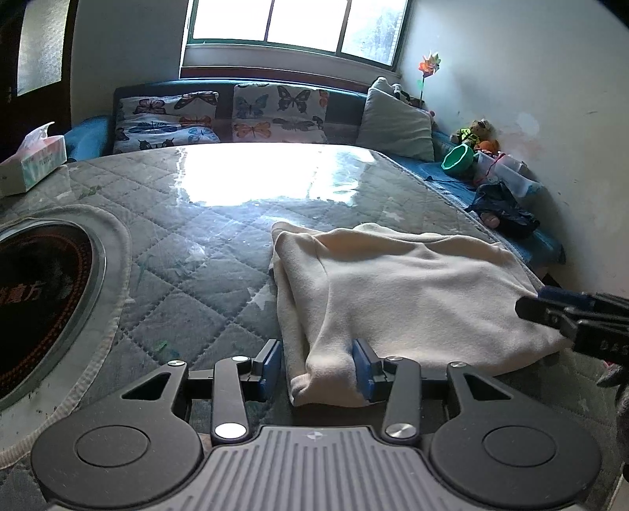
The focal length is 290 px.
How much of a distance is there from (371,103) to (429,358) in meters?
2.062

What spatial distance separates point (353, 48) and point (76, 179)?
2889mm

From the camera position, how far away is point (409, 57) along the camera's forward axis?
219.8cm

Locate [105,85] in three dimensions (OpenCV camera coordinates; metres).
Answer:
(-1.316, -1.196, 1.161)

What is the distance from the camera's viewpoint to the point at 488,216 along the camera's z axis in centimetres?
121.8

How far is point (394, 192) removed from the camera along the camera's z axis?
416mm

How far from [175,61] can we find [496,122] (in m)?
2.225

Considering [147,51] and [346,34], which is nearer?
[147,51]

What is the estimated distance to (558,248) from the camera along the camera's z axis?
129.0 cm

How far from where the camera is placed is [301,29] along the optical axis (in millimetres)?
1937

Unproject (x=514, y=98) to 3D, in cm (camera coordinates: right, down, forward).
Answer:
(138.3, -125.1, 140.9)

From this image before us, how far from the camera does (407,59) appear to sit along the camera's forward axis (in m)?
2.220

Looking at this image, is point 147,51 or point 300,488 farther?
point 147,51

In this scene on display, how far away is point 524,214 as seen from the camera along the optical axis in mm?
1208

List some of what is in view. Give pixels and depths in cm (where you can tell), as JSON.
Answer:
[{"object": "quilted table cover", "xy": [189, 260], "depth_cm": 22.5}, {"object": "tissue box", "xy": [34, 161]}, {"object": "dark round inset", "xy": [35, 287]}, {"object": "cream folded garment", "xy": [401, 291], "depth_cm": 20.2}]

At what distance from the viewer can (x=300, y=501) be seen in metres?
0.041

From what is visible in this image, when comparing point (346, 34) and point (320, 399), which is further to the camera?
point (346, 34)

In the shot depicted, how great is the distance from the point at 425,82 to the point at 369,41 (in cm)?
73.0
